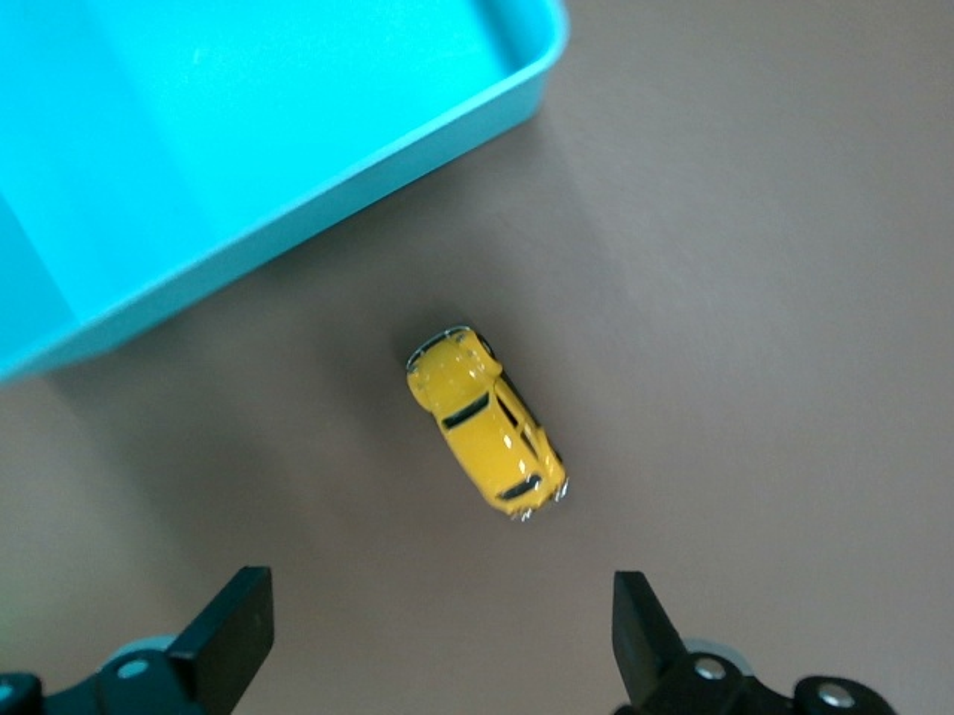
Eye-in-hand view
> If the image were rotated a full 360 degrees, which side would the teal bin @ [184, 137] be on, left or right?
Left
> Hit the teal bin @ [184, 137] sideways toward the nearest side edge of the frame. Which way is that, right or left?
Left
